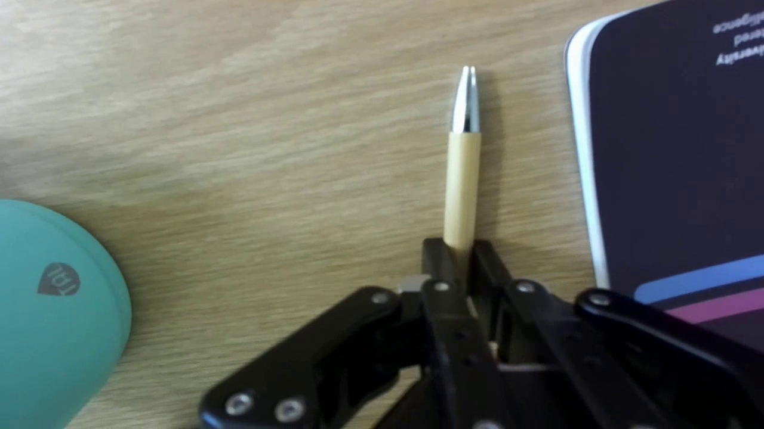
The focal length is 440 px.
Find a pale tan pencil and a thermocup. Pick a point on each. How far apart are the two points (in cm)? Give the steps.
Pale tan pencil: pixel (462, 185), depth ≈ 15.4 cm
Thermocup: pixel (53, 333), depth ≈ 13.6 cm
Gap in the image plane ≈ 13.8 cm
Depth gap = 15.4 - 13.6 = 1.8 cm
Total distance = √(gap in the image plane² + depth gap²) = √(13.8² + 1.8²) = 13.9 cm
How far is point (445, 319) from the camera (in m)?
0.104
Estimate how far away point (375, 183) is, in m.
0.162
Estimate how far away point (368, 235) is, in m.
0.168
